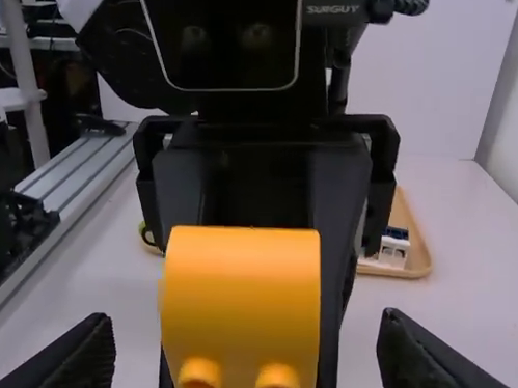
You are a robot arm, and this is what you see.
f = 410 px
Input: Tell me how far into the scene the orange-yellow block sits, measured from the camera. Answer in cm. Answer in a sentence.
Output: The depth of the orange-yellow block is 8.0 centimetres.
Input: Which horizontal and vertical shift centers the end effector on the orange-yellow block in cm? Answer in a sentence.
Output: Centering the claw on the orange-yellow block means moving it 0.1 centimetres to the left and 1.4 centimetres up.
